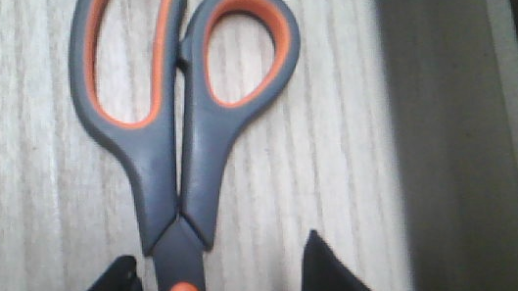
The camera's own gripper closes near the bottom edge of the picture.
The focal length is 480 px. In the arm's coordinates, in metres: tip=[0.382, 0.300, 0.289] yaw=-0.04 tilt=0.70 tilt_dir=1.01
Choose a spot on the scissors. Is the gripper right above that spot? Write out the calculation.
Scissors: at (176, 221)
Going straight down, the gripper lands at: (187, 285)
Offset right in the image ≈ -0.004 m
Offset up in the image ≈ 0.019 m
Image right, in the arm's axes = (cos(yaw), sin(yaw)) = (cos(-0.04), sin(-0.04)) = (0.999, -0.040)
Image up, in the arm's axes = (-sin(yaw), cos(yaw)) = (0.040, 0.999)
Move = offset right × image right + offset up × image up = -0.004 × (0.999, -0.040) + 0.019 × (0.040, 0.999) = (-0.003, 0.019) m
New position = tip + move = (0.382, 0.300) + (-0.003, 0.019) = (0.379, 0.319) m
Length of the move = √((-0.003)² + 0.019²) = 0.019 m
Lined up (within 0.02 m)? 0.019 < 0.02, so yes
